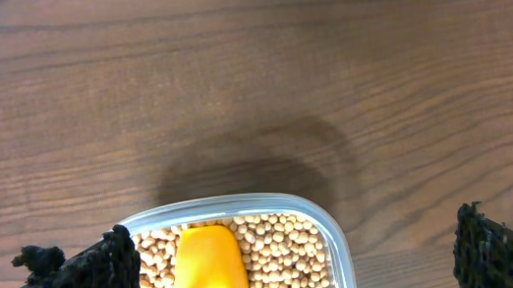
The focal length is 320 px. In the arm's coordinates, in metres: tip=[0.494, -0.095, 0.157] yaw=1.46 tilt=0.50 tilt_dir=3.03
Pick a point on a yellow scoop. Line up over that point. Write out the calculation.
Yellow scoop: at (211, 275)
Where the gripper would land: (286, 205)
Error right in the image ≈ -0.042 m
Error up in the image ≈ -0.038 m
Image right, in the arm's axes = (cos(yaw), sin(yaw)) = (cos(1.46), sin(1.46)) = (0.111, 0.994)
Image up, in the arm's axes = (-sin(yaw), cos(yaw)) = (-0.994, 0.111)
Move = error right × image right + error up × image up = -0.042 × (0.111, 0.994) + (-0.038) × (-0.994, 0.111) = (0.033, -0.046) m
Target = tip + move = (0.494, -0.095) + (0.033, -0.046) = (0.527, -0.141) m
Distance to move = √(0.033² + (-0.046)²) = 0.057 m
Lined up before the move (within 0.02 m)? 0.057 ≥ 0.02, so no
